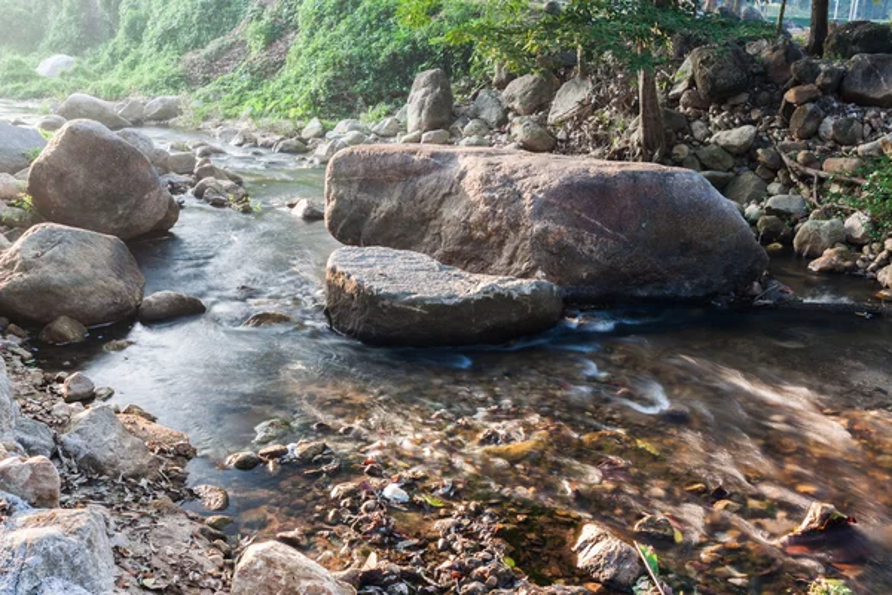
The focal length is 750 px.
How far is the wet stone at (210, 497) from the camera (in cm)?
412.9
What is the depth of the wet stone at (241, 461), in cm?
451.6
